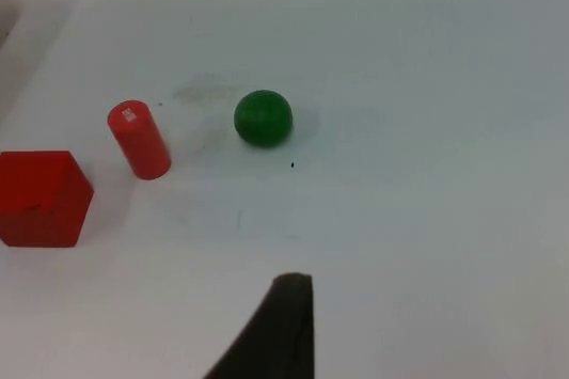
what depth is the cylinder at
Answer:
Depth: 44.8 cm.
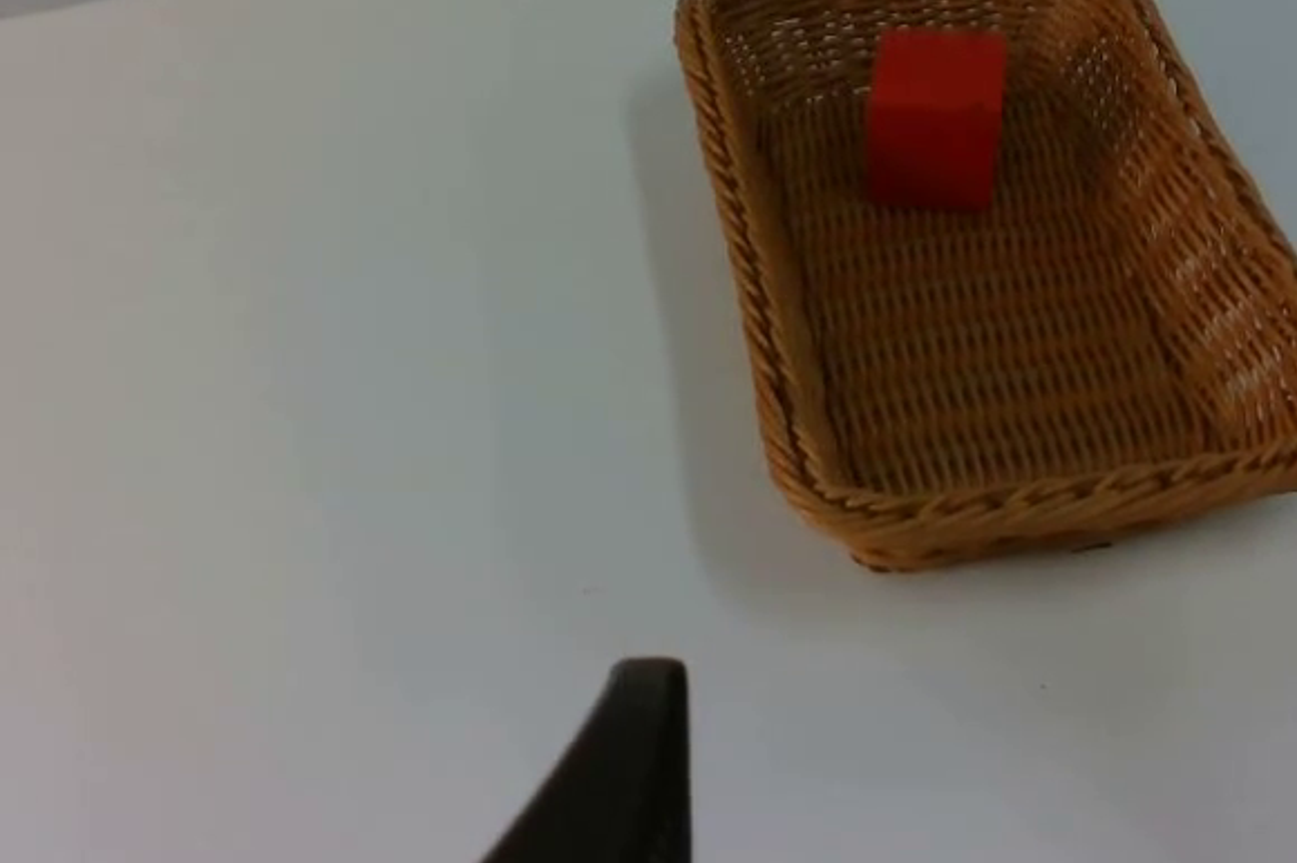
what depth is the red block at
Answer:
Depth: 51.5 cm.
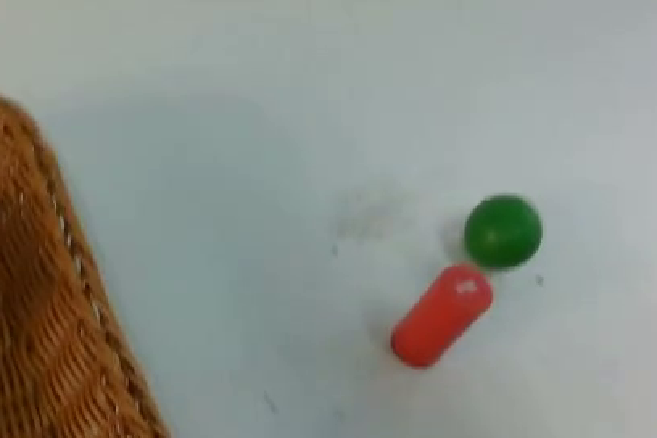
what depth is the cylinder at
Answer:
Depth: 49.6 cm.
